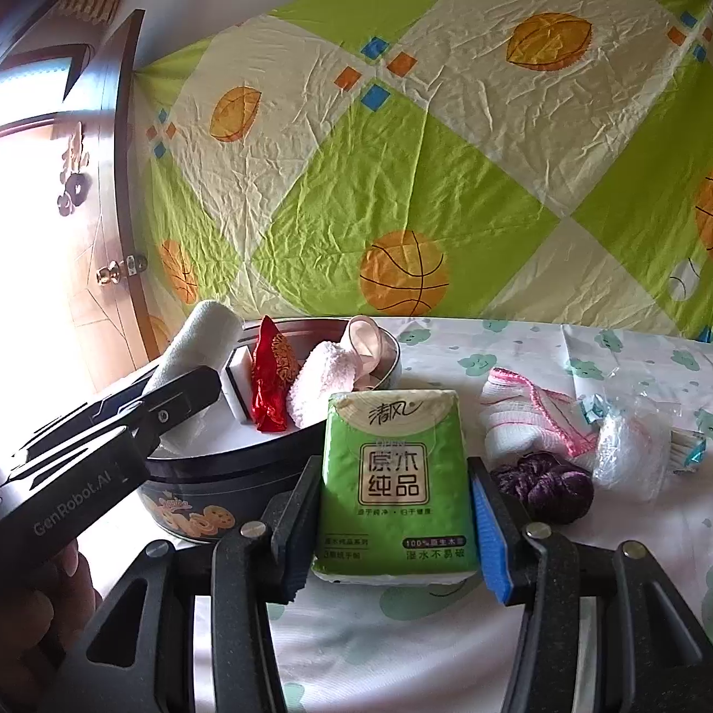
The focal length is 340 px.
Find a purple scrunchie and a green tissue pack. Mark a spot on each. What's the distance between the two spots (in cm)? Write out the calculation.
Purple scrunchie: at (555, 491), depth ≈ 15.7 cm
Green tissue pack: at (396, 503), depth ≈ 9.8 cm
Gap in the image plane ≈ 8.8 cm
Depth gap = 15.7 − 9.8 = 5.9 cm
Straight-line distance = √(gap in the image plane² + depth gap²) = √(8.8² + 5.9²) = 10.6 cm
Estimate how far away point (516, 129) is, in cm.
34.6
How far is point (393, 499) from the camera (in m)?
0.099
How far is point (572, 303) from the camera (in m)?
0.462
